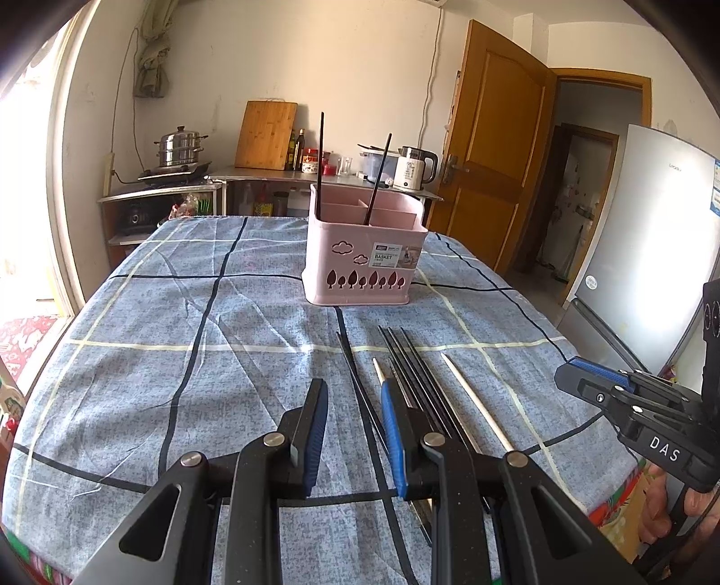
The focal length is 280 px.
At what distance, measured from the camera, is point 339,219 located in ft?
1.12

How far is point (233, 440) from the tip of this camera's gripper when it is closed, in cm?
12.3

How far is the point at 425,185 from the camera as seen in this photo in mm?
1422

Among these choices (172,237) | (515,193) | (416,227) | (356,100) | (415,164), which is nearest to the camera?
(416,227)

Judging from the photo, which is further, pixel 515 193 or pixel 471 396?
pixel 515 193

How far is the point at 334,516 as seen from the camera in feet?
0.49

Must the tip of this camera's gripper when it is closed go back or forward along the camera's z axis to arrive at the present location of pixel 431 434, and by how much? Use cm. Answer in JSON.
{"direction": "back", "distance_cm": 5.0}

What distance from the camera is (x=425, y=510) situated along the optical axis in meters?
0.16

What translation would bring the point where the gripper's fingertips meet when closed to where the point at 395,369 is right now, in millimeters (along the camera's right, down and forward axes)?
(40, 21, 146)

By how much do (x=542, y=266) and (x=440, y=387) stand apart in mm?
3625

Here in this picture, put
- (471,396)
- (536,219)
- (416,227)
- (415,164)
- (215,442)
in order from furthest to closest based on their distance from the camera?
(536,219) > (415,164) > (416,227) > (471,396) > (215,442)

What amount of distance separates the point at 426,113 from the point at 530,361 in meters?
1.79

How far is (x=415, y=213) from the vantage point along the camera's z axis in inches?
14.50

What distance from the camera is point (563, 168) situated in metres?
2.22

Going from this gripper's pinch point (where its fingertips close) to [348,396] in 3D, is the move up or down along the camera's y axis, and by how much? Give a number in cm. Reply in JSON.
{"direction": "down", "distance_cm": 3.8}

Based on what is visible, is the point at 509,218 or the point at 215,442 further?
the point at 509,218

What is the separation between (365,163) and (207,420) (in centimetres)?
159.0

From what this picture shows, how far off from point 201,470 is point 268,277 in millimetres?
343

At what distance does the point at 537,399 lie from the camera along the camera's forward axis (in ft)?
0.86

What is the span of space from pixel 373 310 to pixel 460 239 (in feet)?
4.96

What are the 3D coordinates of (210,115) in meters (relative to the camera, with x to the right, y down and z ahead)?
(-0.881, -1.202, 1.164)

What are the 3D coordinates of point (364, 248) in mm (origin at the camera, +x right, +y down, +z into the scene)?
(9, -81, 330)

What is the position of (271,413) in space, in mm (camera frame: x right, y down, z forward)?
(-70, 81, 210)

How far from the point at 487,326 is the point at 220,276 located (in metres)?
0.40

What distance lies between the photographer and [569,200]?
8.411 ft

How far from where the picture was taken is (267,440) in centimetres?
7.8

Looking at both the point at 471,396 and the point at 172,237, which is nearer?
the point at 471,396
